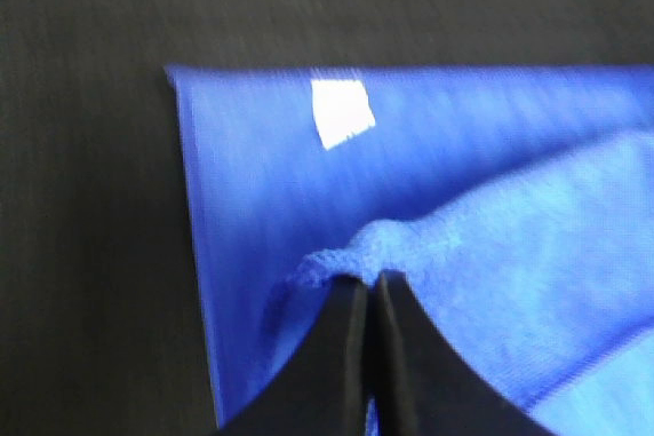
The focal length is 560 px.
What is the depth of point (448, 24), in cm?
28.6
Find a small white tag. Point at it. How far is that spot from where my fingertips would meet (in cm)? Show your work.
Where the fingertips would meet: at (363, 313), depth ≈ 12.1 cm
Small white tag: at (341, 110), depth ≈ 24.0 cm
Forward = object depth - fingertip depth = 24.0 - 12.1 = 11.9 cm
Right of the fingertips ≈ -0.9 cm
Down from the fingertips ≈ -5.5 cm
Straight-line distance = √(forward² + right² + down²) = √(11.9² + (-0.9)² + (-5.5)²) = 13.1 cm
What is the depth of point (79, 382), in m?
0.18
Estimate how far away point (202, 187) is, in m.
0.21
